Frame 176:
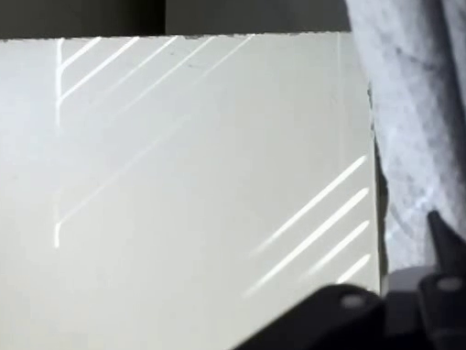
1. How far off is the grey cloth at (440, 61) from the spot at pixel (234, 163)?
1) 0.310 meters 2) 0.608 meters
1
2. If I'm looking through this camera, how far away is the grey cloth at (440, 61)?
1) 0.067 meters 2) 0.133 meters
2
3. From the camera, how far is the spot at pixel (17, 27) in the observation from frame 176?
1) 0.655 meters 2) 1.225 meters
1
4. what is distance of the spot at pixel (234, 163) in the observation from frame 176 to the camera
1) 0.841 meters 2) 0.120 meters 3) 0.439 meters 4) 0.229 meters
3
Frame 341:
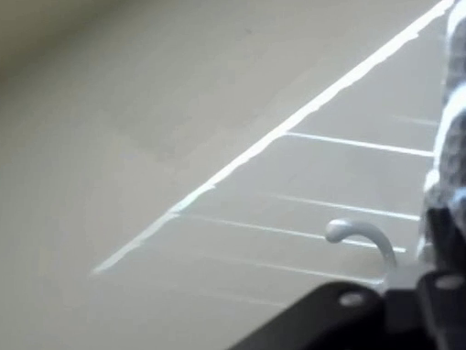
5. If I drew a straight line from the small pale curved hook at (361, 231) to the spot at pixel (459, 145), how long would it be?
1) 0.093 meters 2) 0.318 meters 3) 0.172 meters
3
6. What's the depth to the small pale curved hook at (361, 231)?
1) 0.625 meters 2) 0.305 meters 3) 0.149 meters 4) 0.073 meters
2
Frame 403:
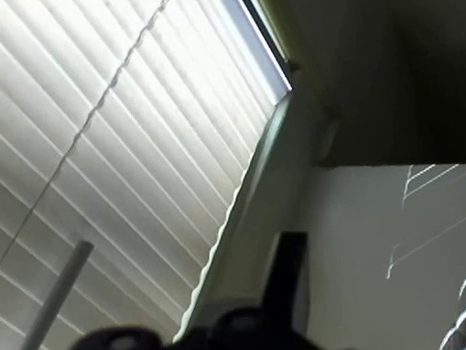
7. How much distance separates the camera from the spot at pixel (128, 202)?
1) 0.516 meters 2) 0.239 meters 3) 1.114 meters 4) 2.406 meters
1
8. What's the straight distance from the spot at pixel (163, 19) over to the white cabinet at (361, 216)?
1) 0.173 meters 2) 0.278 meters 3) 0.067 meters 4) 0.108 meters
2
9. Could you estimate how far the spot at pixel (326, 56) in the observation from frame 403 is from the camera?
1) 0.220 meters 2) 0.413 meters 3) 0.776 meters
3
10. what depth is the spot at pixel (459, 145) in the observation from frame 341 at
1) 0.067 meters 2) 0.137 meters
2
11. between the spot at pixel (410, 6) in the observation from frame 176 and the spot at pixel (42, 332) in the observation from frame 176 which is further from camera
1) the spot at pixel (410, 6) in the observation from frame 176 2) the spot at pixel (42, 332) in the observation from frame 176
2
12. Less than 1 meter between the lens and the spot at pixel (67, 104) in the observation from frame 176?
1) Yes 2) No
1
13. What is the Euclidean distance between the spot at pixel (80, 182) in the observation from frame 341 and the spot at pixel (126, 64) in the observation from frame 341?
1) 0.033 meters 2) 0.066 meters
2
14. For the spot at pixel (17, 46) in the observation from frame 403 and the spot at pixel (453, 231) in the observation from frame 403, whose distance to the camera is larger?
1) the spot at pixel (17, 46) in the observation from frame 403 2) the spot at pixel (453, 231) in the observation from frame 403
2
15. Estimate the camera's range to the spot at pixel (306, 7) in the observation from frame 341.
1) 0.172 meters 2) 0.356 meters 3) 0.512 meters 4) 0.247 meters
2
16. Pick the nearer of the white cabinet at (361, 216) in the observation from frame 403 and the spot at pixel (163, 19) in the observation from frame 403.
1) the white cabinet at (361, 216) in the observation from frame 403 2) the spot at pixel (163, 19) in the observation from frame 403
2
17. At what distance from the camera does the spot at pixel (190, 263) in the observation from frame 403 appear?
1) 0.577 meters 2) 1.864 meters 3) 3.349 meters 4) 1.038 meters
1
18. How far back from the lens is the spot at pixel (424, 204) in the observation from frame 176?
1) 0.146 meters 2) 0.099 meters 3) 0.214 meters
1
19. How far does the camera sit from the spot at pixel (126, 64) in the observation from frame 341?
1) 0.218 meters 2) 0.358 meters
2
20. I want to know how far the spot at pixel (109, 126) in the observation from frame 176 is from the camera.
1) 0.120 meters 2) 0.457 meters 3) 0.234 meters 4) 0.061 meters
2
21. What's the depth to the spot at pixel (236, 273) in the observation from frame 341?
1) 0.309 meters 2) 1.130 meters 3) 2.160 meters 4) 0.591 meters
1
